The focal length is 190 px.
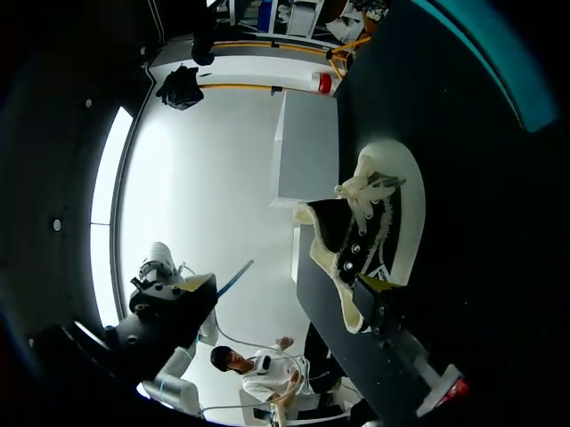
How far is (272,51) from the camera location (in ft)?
4.886

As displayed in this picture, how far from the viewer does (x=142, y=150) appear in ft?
4.781

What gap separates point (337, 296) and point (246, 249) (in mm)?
1277

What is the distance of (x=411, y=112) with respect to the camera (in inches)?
6.96

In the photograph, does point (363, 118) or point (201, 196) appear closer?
point (363, 118)

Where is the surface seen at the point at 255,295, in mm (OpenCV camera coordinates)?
(-282, 752, 1552)

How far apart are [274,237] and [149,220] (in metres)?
1.225

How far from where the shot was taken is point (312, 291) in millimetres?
557

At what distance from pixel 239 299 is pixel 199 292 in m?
1.664

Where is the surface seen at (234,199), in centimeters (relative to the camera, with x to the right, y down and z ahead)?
(-44.6, -10.7, 157.1)

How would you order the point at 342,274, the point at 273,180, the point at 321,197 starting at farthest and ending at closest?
the point at 273,180, the point at 321,197, the point at 342,274

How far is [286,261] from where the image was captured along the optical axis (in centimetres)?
161.6

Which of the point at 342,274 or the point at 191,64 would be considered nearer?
the point at 342,274

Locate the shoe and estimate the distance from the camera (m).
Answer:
[378, 222], 0.178 m

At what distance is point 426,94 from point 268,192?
1511 millimetres

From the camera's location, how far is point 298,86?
1.833m

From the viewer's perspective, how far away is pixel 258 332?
1524 millimetres

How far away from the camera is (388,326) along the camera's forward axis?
63 mm
